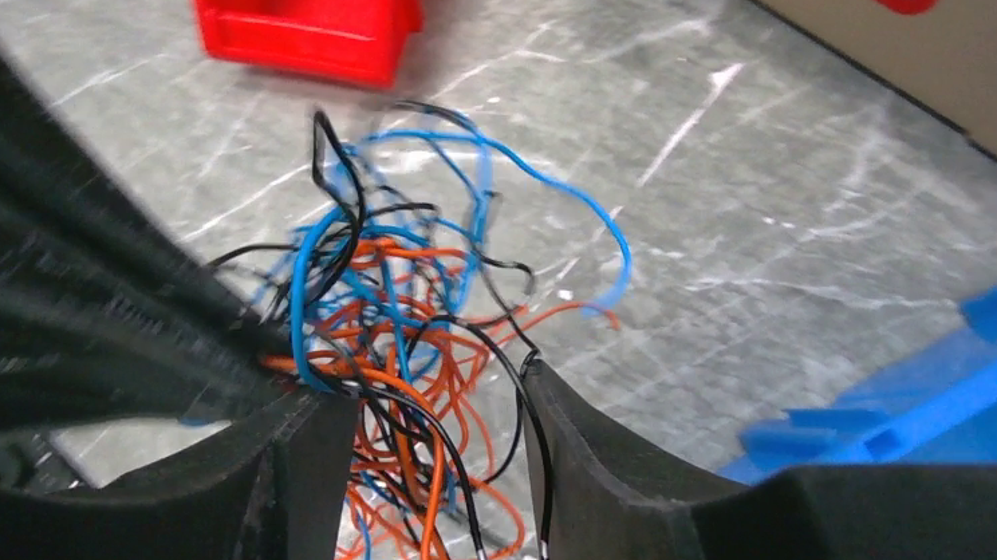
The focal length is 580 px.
Q: In a selfie-style mirrored version of this photo, is the red plastic tray @ 328,43 on the right side?
A: Yes
Q: If I flick the blue plastic bin @ 927,413 sideways toward whichever left-or-right border of the image is farthest, does it go left or right?
A: Left
Q: Would you be wrong to say the blue plastic bin @ 927,413 is in neither the centre nor the left of the picture?
A: No
